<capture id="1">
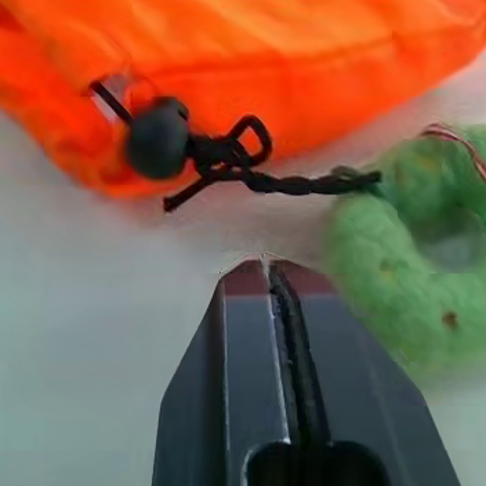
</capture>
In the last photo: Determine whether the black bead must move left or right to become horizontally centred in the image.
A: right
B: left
A
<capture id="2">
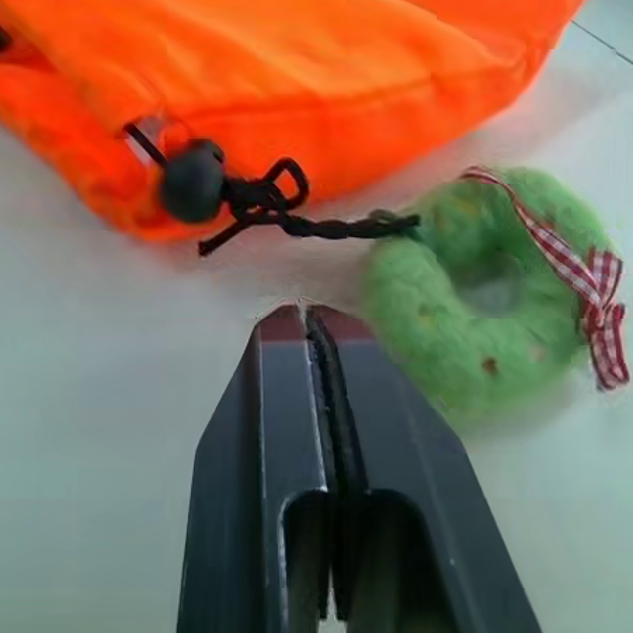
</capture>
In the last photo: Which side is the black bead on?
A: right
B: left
B
